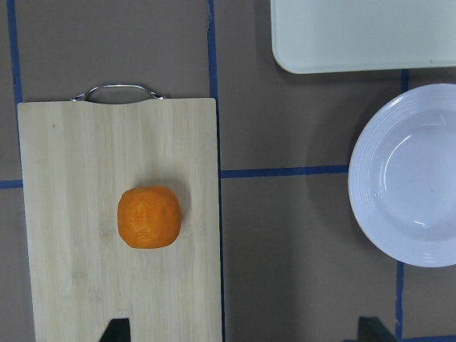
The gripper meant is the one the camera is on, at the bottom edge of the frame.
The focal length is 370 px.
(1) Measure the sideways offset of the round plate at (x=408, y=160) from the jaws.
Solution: My estimate is 23.8 centimetres to the right.
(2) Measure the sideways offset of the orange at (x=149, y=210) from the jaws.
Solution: My estimate is 8.2 centimetres to the left.
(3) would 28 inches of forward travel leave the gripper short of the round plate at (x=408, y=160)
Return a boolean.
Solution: false
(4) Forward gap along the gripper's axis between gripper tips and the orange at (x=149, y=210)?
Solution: 25.7 centimetres or so.
